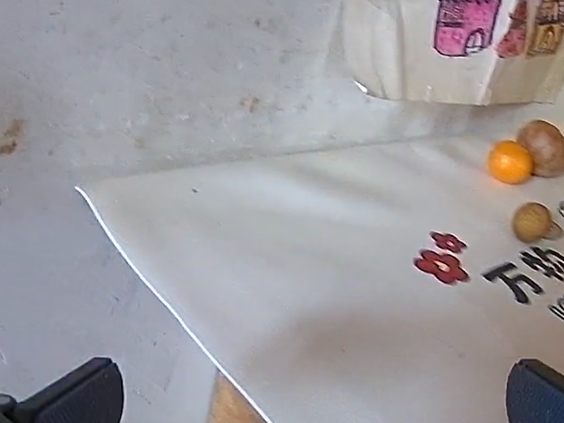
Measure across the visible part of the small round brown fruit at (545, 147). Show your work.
True span ≈ 5.1 cm
Opposite edges: (531, 121), (560, 174)
Span in the image = √((560 − 531)² + (174 − 121)²) = 60 px
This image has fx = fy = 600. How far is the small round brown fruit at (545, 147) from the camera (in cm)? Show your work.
Depth = focal length × true span / span in the image = 600 × 5.1 / 60 = 51.0 cm
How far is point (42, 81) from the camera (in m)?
0.27
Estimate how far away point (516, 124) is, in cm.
59.7
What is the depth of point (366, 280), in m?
0.30
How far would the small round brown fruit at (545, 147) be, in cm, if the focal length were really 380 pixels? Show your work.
Depth = focal length × true span / span in the image = 380 × 5.1 / 60 = 32.3 cm
